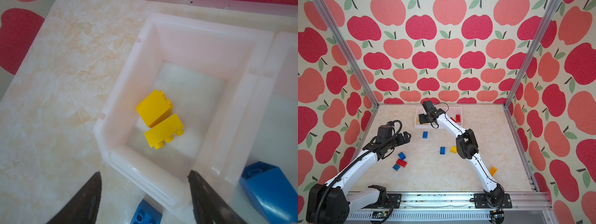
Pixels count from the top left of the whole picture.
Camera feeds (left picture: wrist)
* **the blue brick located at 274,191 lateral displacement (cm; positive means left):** -12.0
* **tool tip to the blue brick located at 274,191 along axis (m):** 0.007
